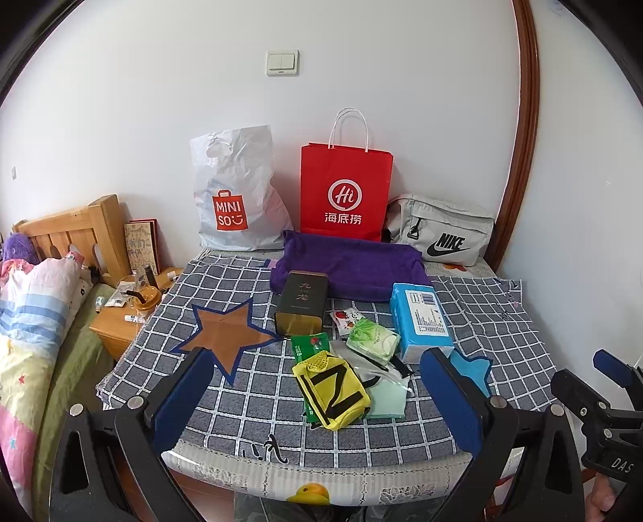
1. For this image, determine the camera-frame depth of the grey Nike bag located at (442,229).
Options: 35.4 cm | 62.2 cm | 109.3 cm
62.2 cm
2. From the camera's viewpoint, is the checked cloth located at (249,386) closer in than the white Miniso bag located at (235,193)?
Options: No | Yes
Yes
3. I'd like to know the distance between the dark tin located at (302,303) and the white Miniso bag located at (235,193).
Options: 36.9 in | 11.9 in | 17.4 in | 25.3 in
11.9 in
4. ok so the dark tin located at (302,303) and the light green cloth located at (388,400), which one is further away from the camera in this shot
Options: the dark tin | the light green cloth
the dark tin
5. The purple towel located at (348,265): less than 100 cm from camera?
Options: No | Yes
Yes
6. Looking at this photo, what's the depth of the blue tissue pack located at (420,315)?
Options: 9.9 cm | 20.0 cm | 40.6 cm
40.6 cm
